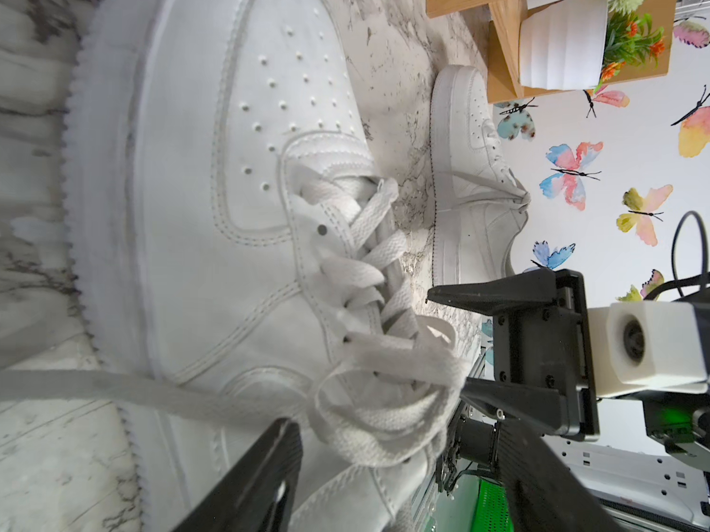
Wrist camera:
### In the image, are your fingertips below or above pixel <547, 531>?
Above.

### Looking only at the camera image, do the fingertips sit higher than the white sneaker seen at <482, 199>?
No.

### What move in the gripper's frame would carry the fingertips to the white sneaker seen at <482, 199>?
Right 10.0 centimetres / down 3.0 centimetres / forward 30.6 centimetres.

